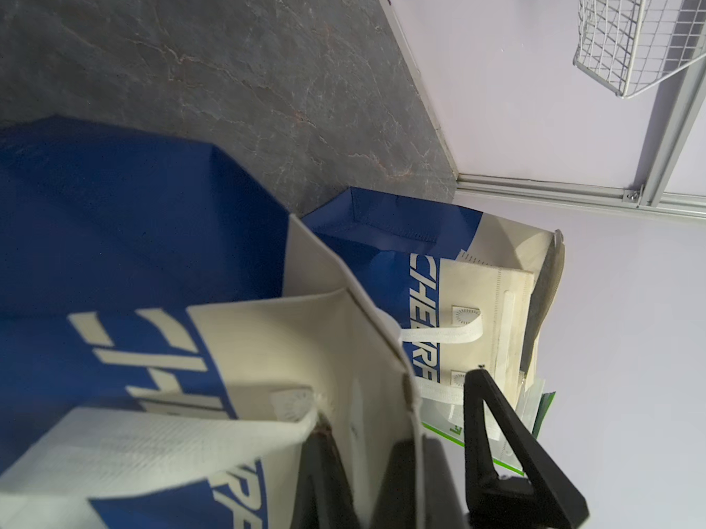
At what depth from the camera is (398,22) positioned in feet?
1.669

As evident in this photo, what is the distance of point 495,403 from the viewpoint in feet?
0.540

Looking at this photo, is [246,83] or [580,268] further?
[580,268]

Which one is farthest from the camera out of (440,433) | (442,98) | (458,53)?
(442,98)

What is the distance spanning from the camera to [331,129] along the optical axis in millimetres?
438

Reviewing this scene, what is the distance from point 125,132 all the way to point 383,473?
0.884ft

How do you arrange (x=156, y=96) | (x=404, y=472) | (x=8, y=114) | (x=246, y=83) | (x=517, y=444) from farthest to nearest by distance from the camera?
(x=246, y=83) > (x=156, y=96) > (x=8, y=114) > (x=517, y=444) > (x=404, y=472)

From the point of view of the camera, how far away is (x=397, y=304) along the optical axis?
356 mm

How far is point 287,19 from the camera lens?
360mm

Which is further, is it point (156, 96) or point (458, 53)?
point (458, 53)

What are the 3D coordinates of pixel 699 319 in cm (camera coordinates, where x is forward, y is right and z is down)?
(53.8, 61.2, 9.2)

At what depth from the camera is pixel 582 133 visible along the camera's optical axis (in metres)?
0.563

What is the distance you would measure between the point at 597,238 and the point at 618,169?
0.442ft

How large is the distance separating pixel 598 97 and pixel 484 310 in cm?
42.0

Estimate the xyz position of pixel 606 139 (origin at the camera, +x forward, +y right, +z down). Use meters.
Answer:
(0.551, 0.440, -0.204)

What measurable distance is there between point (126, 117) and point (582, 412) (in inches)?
29.48

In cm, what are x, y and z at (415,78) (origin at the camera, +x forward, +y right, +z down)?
(57.0, 10.7, -28.7)

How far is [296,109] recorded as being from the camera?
0.389 m

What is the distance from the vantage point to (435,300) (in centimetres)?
33.3

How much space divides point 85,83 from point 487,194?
0.743m

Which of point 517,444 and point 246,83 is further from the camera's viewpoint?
point 246,83

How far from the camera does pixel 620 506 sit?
533 mm

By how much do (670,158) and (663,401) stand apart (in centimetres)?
38.4
